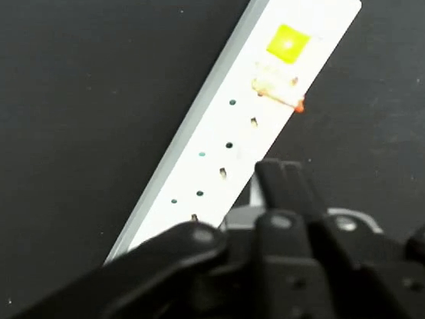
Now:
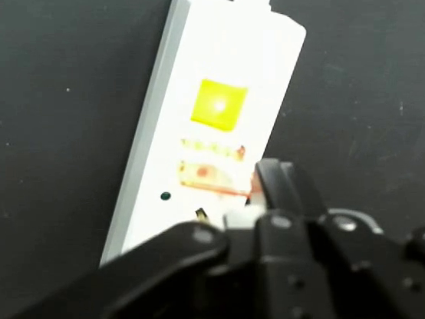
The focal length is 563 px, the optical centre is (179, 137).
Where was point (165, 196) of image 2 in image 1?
[232, 102]
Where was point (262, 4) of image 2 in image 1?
out of view
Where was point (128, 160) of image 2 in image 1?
[209, 73]
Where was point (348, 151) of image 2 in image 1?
[370, 104]
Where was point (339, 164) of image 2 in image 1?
[361, 112]
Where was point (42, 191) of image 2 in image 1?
[143, 81]
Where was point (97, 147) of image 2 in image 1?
[190, 59]
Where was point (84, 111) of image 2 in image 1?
[187, 30]
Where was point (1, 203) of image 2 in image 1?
[113, 83]
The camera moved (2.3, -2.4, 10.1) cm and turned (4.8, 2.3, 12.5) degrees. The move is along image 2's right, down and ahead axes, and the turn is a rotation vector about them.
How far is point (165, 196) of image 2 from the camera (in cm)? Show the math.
Same point in image 1: (232, 102)
Lens distortion: small
Corrected for the turn = (232, 102) rotated by (-4.8, -2.3, -12.5) degrees = (206, 141)
Disparity in y = 141 - 196 = -55 px
Pixels from centre = 141 - 137 = 4 px
Depth = (focal length * move down - pixels from centre * move ahead) / disparity = (563 * (-2.4) - 4 * 10.1) / (-55) = (-1351.2 - 40.4) / (-55) = -1391.6 / (-55) = 25.3 cm
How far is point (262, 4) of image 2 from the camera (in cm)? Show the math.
Same point in image 1: out of view, so can't triangulate
Depth ≈ 23.7 cm
